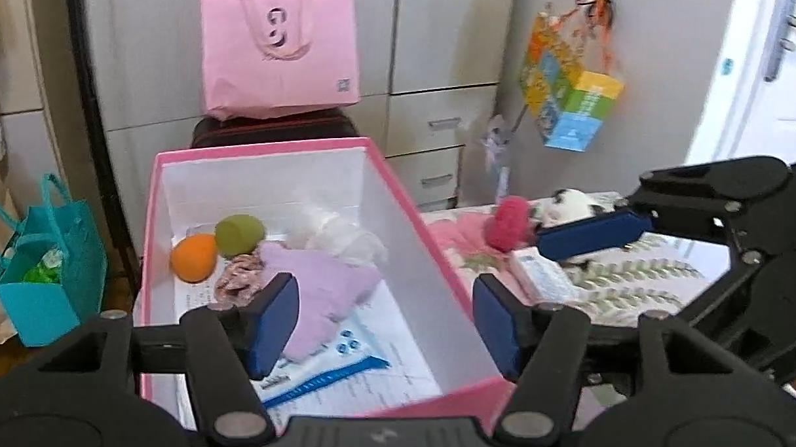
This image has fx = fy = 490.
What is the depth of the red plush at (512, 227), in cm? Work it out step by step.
Physical size ≈ 6.3 cm
Edge pixels: (495, 250), (530, 203)
Size in pixels = √((530 − 495)² + (250 − 203)²) = 59 px
Depth = focal length × physical size / size in pixels = 490 × 6.3 / 59 = 52.3 cm
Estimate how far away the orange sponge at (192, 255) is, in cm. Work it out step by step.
Physical size ≈ 4.4 cm
Edge pixels: (187, 235), (200, 283)
Size in pixels = √((200 − 187)² + (283 − 235)²) = 50 px
Depth = focal length × physical size / size in pixels = 490 × 4.4 / 50 = 43.1 cm
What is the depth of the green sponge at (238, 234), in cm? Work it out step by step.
Physical size ≈ 4.9 cm
Edge pixels: (215, 240), (265, 228)
Size in pixels = √((265 − 215)² + (240 − 228)²) = 51 px
Depth = focal length × physical size / size in pixels = 490 × 4.9 / 51 = 47.1 cm
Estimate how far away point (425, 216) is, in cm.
55.9
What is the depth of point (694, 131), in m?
0.752
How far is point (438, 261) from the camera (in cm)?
33.9
